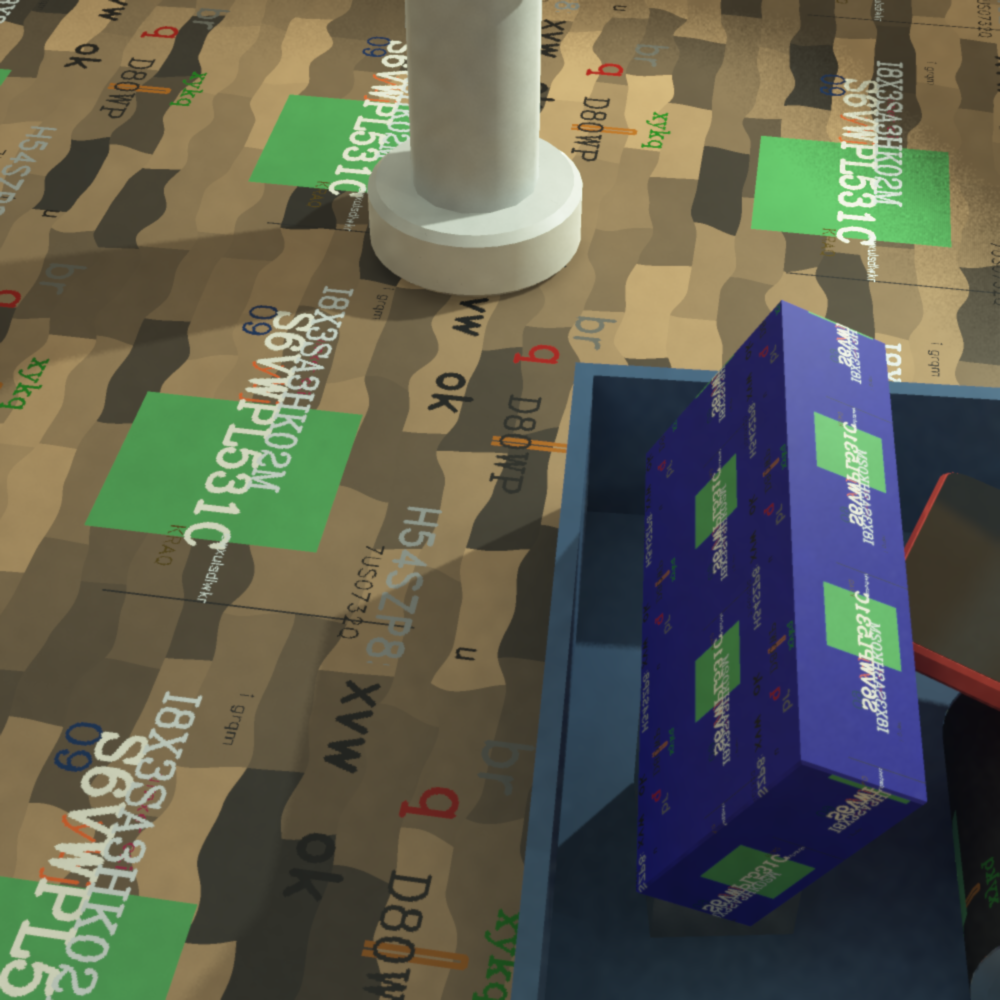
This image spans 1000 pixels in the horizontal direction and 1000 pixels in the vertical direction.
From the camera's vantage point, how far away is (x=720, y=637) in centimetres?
54.1

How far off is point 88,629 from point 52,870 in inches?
4.40

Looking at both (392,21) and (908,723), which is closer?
(908,723)

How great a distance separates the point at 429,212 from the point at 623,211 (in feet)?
0.373

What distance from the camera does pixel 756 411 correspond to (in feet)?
1.874

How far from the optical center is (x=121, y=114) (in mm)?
974

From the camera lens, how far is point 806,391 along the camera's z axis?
0.562 metres

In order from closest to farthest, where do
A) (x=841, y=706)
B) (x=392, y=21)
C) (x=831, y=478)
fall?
(x=841, y=706) < (x=831, y=478) < (x=392, y=21)

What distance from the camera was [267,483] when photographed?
761 millimetres

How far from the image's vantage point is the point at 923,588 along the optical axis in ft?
1.876

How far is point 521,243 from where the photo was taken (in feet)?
2.743

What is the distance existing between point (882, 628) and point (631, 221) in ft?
1.394

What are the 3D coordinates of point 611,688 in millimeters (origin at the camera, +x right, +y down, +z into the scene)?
(41, 70, 675)

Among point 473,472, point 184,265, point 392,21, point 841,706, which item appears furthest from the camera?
point 392,21

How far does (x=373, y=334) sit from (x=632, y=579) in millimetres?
195

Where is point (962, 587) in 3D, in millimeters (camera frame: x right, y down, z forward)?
(148, 28, 582)

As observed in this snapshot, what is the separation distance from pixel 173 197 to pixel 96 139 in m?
0.072

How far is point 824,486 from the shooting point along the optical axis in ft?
1.771

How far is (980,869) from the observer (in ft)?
1.819

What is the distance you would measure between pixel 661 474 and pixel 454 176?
26.1 centimetres

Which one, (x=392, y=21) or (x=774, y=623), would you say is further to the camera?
(x=392, y=21)

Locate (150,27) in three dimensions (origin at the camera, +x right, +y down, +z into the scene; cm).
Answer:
(-20.1, -27.2, 104.3)

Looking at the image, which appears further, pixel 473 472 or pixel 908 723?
pixel 473 472
